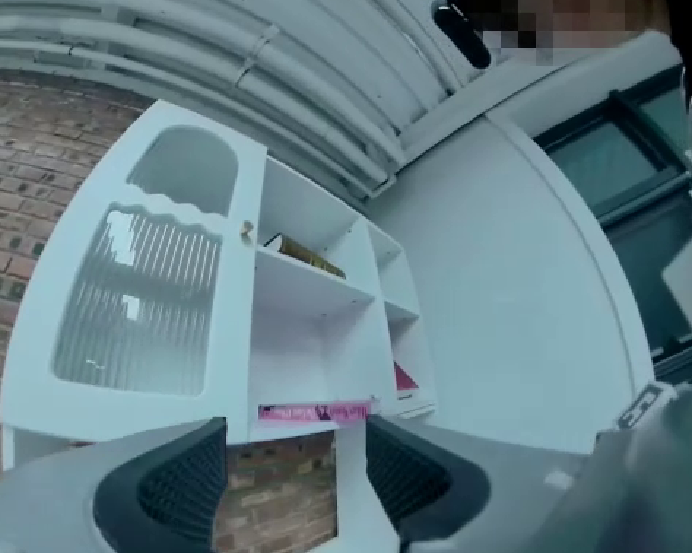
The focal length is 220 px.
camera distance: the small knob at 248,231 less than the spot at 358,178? yes
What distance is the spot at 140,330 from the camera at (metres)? 0.187 metres or so.
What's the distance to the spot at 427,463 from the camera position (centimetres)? The spot at 427,463 sits about 4.9 centimetres away.
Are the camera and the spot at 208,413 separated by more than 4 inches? yes
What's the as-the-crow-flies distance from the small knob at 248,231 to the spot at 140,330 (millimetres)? Estimated: 239 millimetres.
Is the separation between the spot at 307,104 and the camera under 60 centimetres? no
